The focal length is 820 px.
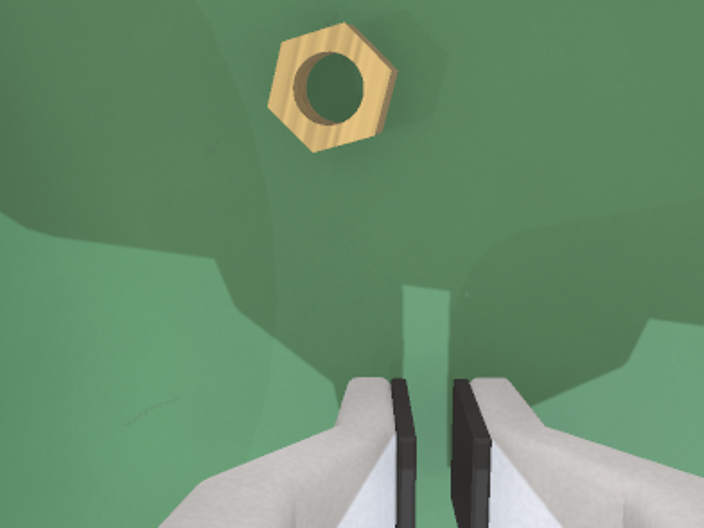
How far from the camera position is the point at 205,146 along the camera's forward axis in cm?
12.9

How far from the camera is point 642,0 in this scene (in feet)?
0.373

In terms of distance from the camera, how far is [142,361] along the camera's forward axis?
139mm

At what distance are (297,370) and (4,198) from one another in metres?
0.057

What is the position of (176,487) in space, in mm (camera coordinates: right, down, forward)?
(-31, 39, 143)

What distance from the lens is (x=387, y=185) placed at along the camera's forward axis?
4.93 inches

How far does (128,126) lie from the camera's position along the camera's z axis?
13.0cm

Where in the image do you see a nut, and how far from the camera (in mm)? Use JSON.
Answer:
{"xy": [297, 76], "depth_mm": 117}

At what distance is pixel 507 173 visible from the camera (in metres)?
0.122

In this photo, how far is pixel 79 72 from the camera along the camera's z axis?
0.129 meters

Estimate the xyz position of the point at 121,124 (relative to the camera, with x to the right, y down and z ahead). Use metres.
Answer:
(-0.037, -0.022, 0.130)

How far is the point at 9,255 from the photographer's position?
0.139 m
